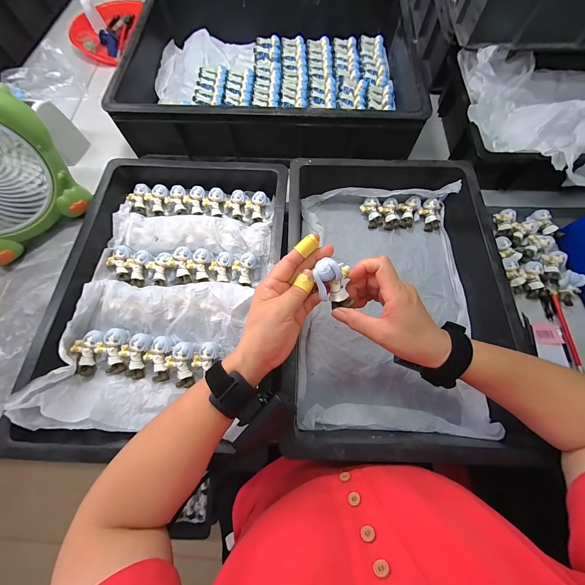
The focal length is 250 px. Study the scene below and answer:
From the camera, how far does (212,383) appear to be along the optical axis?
0.794ft

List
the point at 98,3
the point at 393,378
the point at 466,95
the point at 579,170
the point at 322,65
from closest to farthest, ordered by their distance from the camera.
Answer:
the point at 393,378
the point at 579,170
the point at 466,95
the point at 322,65
the point at 98,3

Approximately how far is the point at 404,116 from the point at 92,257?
56.5 cm

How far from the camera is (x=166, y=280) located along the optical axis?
16.54 inches

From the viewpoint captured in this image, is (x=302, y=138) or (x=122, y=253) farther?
(x=302, y=138)

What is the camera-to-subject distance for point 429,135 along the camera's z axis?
0.582m

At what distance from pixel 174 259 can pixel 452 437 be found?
474 millimetres

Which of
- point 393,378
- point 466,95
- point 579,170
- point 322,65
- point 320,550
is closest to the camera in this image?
point 320,550

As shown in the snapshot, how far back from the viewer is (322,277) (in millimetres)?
267

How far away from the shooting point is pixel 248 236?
0.423 m

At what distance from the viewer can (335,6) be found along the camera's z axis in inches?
22.72

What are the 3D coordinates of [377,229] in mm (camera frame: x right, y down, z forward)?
(165, -123, 487)

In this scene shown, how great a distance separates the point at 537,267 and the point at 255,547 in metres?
0.549

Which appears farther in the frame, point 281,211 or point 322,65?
point 322,65

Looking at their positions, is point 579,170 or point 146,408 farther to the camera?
point 579,170

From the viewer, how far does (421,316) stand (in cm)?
25.6

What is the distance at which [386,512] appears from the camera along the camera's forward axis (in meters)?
0.222

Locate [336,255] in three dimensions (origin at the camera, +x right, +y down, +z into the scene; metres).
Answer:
(0.081, -0.069, 0.465)

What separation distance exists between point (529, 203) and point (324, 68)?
1.750 ft

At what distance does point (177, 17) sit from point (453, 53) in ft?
2.084

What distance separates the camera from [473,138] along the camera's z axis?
461 mm

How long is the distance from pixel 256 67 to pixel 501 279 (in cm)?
67.3

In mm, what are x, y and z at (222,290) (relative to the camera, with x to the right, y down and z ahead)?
(-104, -3, 377)
